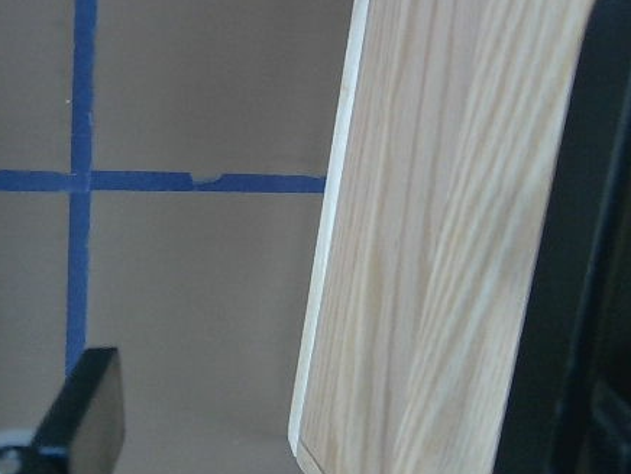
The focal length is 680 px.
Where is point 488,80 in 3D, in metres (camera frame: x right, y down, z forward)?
(0.059, -0.054, 0.234)

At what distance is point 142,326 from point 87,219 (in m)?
0.064

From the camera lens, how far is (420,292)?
0.270 metres

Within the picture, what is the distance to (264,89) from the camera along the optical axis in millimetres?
331

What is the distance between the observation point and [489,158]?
0.234 meters

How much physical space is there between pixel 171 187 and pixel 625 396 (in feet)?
0.769

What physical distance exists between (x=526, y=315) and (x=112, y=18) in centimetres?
23.9

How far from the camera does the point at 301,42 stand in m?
0.331

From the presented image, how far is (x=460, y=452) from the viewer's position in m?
0.243

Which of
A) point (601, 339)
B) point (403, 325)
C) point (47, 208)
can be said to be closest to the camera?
point (601, 339)

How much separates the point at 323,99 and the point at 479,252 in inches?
5.54

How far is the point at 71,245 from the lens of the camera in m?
0.318

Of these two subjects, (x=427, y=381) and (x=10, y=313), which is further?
(x=10, y=313)

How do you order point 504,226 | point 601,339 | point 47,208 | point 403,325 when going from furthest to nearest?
point 47,208 > point 403,325 > point 504,226 > point 601,339

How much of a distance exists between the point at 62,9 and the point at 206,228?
0.404 feet

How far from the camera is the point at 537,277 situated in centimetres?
12.3

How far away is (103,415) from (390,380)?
0.589 feet

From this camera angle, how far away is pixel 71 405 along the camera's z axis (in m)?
0.118

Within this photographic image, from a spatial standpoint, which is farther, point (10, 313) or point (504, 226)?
point (10, 313)

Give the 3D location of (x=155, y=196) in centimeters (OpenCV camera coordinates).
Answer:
(-7.8, -2.0, 32.6)

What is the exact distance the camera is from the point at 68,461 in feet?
0.357

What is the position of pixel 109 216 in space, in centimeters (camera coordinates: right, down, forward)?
(-9.9, -1.0, 32.0)

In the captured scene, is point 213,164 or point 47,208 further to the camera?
point 213,164
